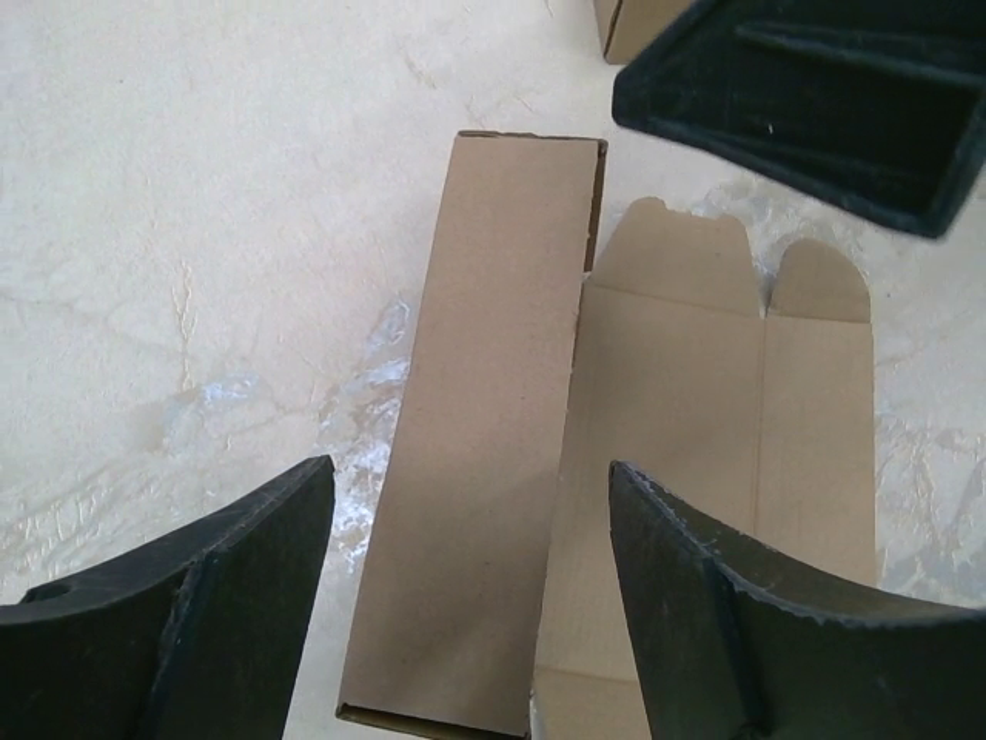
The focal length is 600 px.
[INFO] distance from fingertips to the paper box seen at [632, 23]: 26.6 cm
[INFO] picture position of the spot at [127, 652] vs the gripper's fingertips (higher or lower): lower
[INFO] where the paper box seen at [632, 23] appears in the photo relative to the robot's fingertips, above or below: above
